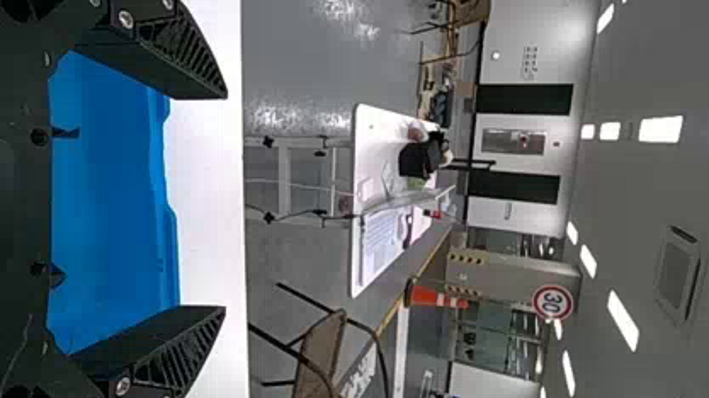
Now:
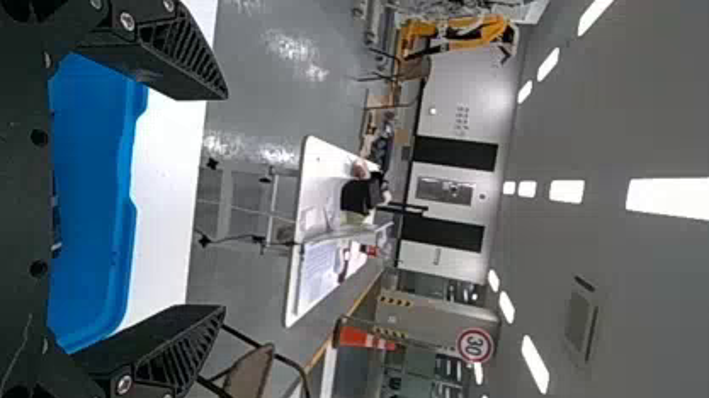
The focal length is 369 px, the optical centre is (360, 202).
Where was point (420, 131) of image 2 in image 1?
[483, 80]
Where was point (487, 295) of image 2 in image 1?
[565, 248]
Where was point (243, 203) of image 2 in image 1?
[301, 179]
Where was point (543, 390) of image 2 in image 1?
[632, 347]
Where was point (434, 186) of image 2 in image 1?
[501, 137]
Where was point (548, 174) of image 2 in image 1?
[636, 113]
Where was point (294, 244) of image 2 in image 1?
[354, 216]
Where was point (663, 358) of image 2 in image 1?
out of view
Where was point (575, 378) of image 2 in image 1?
[672, 336]
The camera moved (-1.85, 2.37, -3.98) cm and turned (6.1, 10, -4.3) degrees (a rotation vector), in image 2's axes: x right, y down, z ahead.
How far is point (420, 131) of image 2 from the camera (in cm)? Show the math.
In image 1: (483, 80)
Lens distortion: small
With the camera's turn undone = (483, 80) rotated by (-6.1, -10, 4.3) degrees = (419, 133)
Parallax in y = 133 - 131 = 2 px, too small to triangulate
Estimated depth ≈ 1002.5 cm
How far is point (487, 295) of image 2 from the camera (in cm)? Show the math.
In image 1: (565, 248)
Lens distortion: small
With the camera's turn undone = (565, 248) rotated by (-6.1, -10, 4.3) degrees = (486, 296)
Parallax in x = 486 - 487 = -1 px, too small to triangulate
Estimated depth ≈ 942.6 cm
